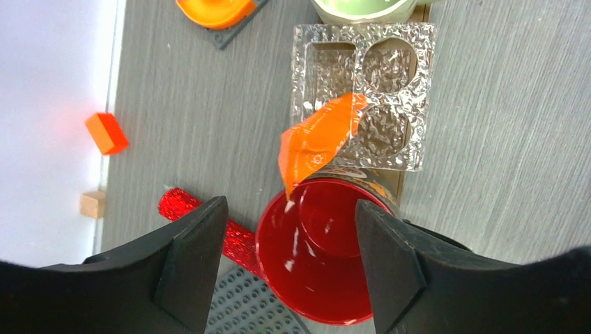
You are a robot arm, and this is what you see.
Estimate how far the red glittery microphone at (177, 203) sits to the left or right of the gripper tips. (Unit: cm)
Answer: Maybe 13.6 cm to the left.
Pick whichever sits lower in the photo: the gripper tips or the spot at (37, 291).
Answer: In the photo, the spot at (37, 291) appears lower than the gripper tips.
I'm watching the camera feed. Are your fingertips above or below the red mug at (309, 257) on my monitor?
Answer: The fingertips appear above the red mug at (309, 257) in the frame.
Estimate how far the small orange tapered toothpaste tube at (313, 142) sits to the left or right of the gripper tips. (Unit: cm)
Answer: Maybe 1.4 cm to the right.
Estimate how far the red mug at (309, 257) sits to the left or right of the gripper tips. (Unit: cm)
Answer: Maybe 1.6 cm to the right.
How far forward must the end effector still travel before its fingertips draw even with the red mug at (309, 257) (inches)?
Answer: It's 1.3 in.
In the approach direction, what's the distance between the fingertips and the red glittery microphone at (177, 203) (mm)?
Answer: About 115 mm.
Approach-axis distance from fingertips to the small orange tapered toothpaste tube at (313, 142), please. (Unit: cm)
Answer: Close to 5.1 cm.
